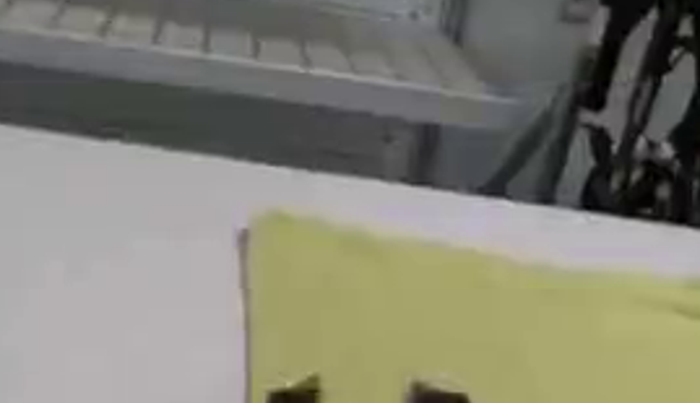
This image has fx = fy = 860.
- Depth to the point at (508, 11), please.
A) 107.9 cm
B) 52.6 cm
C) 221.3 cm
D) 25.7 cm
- A
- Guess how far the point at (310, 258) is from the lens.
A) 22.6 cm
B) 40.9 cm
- B
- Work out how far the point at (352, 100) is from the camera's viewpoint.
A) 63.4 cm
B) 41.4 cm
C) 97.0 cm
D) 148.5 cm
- C
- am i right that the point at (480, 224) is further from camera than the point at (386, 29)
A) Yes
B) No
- B
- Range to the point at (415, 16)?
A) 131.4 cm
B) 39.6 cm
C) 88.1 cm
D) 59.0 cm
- A
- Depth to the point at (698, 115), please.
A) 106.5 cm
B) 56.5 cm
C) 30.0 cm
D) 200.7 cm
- A
